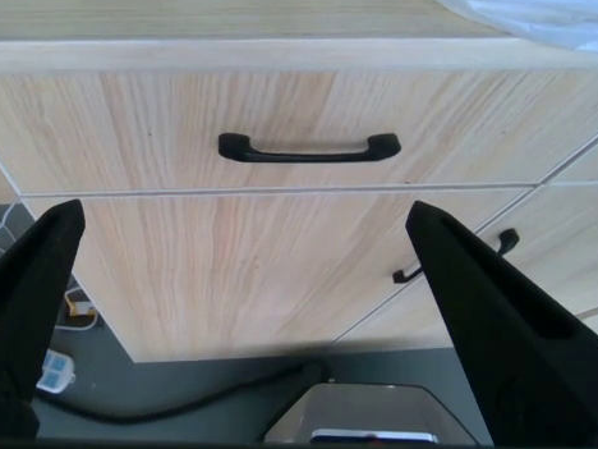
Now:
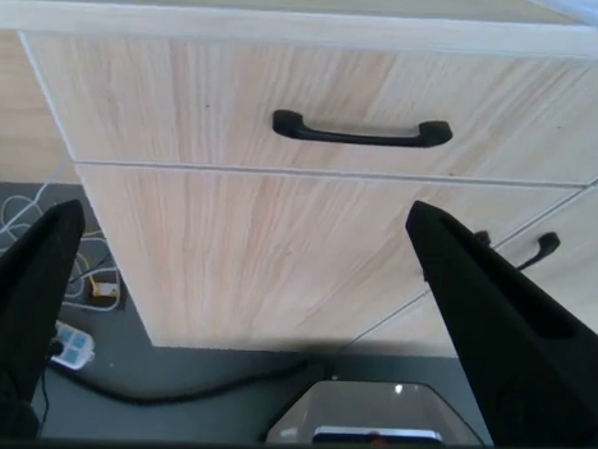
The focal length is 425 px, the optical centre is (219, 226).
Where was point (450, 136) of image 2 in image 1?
[399, 148]
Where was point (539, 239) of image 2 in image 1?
[500, 236]
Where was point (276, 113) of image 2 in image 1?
[221, 136]
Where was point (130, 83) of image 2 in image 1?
[66, 118]
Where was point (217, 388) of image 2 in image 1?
[202, 399]
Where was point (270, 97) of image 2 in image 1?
[212, 122]
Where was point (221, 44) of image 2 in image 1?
[153, 74]
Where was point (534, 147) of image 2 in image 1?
[483, 152]
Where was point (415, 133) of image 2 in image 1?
[364, 147]
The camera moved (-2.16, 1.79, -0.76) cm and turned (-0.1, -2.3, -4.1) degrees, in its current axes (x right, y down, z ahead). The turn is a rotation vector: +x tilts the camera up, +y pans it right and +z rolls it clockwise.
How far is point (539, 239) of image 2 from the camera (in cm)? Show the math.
Same point in image 1: (500, 236)
Lens distortion: small
Without the rotation = (500, 236) rotated by (0.1, 2.3, 4.1) degrees = (524, 257)
Disparity in y = 257 - 239 = 18 px
Pixels from centre = 257 - 226 = 31 px
Depth = (focal length · move down - pixels from centre · move ahead) / disparity = (425 · 1.79 - 31 · (-0.76)) / 18 = (760.75 - (-23.56)) / 18 = 784.31 / 18 = 43.6 cm
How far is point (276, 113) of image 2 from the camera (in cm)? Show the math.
Same point in image 1: (221, 136)
Lens distortion: small
Without the rotation = (221, 136) rotated by (0.1, 2.3, 4.1) degrees = (245, 136)
Disparity in x = 245 - 276 = -31 px
Pixels from centre = 245 - 219 = 26 px
Depth = (focal length · move right - pixels from centre · move ahead) / disparity = (425 · (-2.16) - 26 · (-0.76)) / (-31) = (-918 - (-19.76)) / (-31) = -898.24 / (-31) = 29.0 cm
